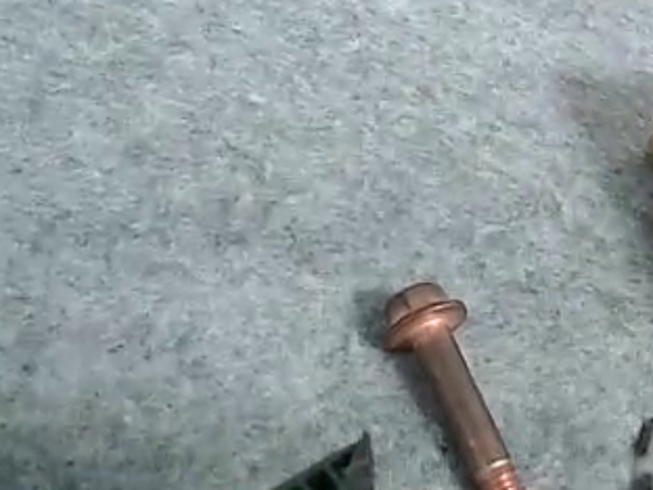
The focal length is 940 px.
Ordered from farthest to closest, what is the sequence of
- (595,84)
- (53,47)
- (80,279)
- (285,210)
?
(595,84)
(53,47)
(285,210)
(80,279)

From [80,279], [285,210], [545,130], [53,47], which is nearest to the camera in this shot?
[80,279]

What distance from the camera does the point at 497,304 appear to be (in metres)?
0.253

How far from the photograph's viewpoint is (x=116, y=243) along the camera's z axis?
236mm

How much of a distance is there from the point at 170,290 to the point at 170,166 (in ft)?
0.139

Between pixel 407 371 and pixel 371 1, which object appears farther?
pixel 371 1

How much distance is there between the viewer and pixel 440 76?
1.047 feet

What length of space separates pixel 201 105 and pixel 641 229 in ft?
0.457

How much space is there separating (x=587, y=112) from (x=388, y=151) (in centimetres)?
8.7

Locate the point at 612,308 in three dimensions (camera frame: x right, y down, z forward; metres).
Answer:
(0.082, 0.018, 0.264)

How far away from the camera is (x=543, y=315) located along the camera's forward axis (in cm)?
25.5

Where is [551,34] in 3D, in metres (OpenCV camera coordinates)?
(0.085, -0.079, 0.357)

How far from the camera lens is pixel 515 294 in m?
0.258

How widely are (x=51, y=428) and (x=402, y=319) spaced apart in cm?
8.1

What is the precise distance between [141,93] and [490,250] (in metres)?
0.107

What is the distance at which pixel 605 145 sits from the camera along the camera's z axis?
0.318 metres

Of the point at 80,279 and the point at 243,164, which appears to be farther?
the point at 243,164

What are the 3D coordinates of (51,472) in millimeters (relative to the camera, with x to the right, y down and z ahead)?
(-54, 45, 192)

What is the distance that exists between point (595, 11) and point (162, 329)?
0.241 m

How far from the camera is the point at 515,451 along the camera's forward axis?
0.724 feet

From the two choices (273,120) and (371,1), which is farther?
(371,1)

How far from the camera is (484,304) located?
252 mm

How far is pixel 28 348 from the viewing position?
210 millimetres
